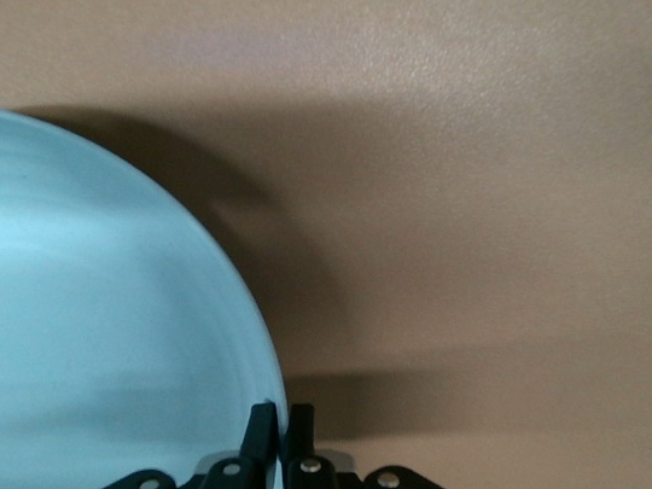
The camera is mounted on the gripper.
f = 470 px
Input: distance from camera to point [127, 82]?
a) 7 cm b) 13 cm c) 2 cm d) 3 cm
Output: b)
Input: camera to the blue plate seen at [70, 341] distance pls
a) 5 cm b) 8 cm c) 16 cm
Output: c)
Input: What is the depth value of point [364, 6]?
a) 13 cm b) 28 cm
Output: a)
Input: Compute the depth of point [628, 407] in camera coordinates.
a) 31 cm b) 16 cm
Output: b)
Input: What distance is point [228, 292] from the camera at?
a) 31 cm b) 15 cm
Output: b)
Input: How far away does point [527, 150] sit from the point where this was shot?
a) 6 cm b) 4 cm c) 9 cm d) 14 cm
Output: d)
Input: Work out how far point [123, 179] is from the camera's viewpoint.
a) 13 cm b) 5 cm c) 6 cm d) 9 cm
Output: a)
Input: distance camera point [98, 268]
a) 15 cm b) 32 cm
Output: a)
